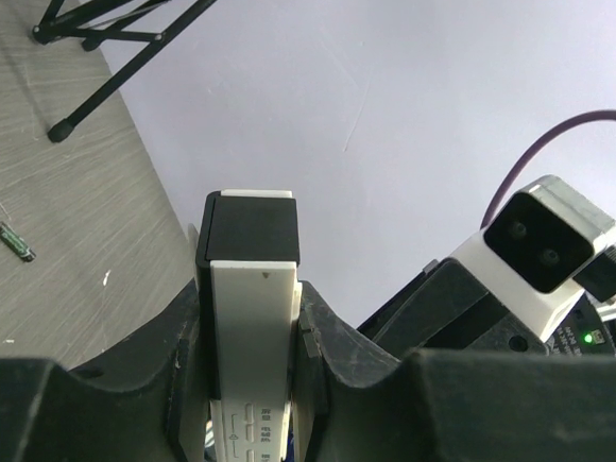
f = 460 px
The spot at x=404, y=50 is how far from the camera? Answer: approximately 0.736 metres
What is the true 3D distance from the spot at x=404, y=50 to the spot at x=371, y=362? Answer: approximately 0.737 metres
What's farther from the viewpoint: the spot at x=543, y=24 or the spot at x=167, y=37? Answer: the spot at x=543, y=24
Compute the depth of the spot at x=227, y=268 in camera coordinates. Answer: approximately 0.097 metres
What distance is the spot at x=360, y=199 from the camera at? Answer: approximately 0.811 metres
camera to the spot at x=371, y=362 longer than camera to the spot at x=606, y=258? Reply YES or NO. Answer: NO
